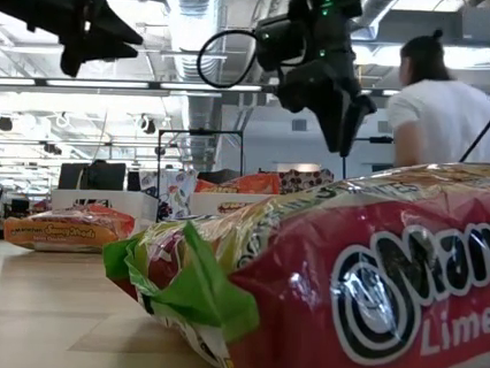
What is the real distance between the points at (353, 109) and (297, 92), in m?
0.098
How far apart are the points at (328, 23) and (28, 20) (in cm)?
39.9
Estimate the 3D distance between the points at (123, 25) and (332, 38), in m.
0.286
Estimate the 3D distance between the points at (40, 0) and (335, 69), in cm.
37.6
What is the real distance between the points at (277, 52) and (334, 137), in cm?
16.0
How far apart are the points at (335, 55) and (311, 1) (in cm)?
10.9
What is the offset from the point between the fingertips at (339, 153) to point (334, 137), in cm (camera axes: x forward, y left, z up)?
-2.0, 1.4, 1.9
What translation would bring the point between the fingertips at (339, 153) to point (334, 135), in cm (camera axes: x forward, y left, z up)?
-2.0, 1.5, 2.2
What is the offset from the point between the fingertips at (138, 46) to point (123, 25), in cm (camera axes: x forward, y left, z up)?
-2.9, 1.5, 1.7
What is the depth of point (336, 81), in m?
0.455
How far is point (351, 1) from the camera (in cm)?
51.5
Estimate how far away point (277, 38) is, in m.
0.545
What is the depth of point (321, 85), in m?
0.480
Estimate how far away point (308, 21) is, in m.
0.538
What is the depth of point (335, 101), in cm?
48.3
